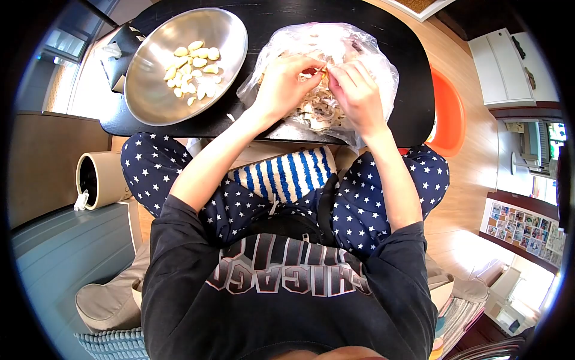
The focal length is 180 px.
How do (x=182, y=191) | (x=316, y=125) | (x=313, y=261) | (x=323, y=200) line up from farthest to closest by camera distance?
(x=323, y=200)
(x=316, y=125)
(x=313, y=261)
(x=182, y=191)

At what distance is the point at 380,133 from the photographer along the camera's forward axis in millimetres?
249

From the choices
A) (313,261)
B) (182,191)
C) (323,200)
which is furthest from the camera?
(323,200)

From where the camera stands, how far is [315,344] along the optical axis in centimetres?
14.6

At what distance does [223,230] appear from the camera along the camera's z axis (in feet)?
1.204

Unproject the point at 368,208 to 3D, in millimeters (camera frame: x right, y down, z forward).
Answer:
(168, 47, 366)

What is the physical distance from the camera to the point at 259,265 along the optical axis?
28.0cm

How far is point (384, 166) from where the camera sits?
0.877 feet

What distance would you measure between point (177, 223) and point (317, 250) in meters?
0.234

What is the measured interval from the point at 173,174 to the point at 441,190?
0.531m

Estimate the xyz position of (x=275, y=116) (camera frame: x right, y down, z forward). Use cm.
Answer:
(-1.9, -9.8, 24.1)

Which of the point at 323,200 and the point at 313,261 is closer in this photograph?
the point at 313,261

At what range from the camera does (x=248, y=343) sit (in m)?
0.142

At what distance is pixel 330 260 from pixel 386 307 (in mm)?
136

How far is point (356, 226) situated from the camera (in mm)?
388

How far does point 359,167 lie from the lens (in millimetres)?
401

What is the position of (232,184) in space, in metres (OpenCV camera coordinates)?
(-0.127, -0.005, 0.399)

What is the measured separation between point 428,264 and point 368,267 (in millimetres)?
826

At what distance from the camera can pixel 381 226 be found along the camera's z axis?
341mm

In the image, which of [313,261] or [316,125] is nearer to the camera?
[313,261]

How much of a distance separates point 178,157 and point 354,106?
1.095ft

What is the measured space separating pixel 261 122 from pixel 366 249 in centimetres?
34.7
